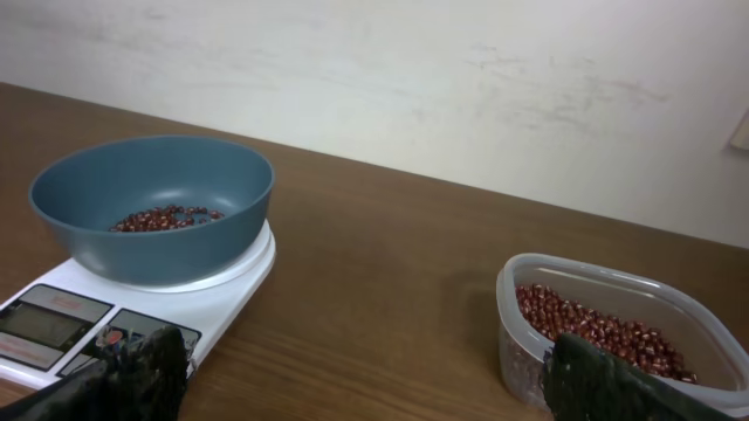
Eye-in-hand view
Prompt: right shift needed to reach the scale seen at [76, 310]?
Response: nope

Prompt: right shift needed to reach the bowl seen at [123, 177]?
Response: nope

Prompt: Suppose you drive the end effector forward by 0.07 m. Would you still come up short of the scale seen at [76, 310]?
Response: yep

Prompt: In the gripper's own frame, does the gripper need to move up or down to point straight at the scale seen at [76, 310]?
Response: down

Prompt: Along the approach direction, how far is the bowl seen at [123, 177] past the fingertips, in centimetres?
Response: 25.3 cm

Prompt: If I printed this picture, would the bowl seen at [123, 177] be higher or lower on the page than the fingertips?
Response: higher

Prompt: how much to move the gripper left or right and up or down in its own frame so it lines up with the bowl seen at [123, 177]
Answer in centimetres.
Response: left 22.9 cm, down 4.5 cm

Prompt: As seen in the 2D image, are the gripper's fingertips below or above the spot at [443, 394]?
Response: above

